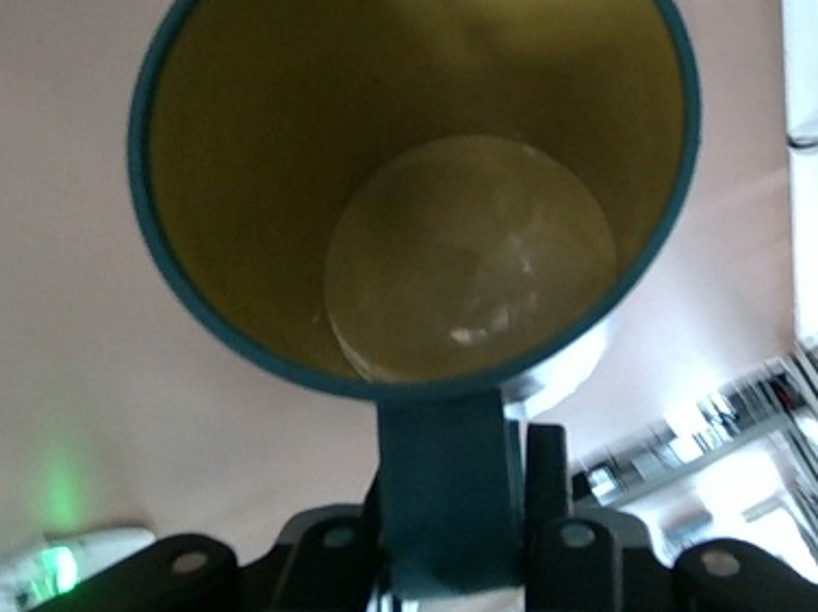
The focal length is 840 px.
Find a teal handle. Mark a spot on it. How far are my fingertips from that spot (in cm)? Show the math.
Where the fingertips would meet: at (477, 503), depth ≈ 16.4 cm
Teal handle: at (448, 452), depth ≈ 11.4 cm
Forward = object depth - fingertip depth = 11.4 - 16.4 = -5.0 cm
Right of the fingertips ≈ -0.1 cm
Down from the fingertips ≈ -2.6 cm
Total distance = √(forward² + right² + down²) = √((-5.0)² + (-0.1)² + (-2.6)²) = 5.6 cm
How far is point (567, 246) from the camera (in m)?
0.170
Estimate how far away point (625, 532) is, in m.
0.126
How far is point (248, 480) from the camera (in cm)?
108.8
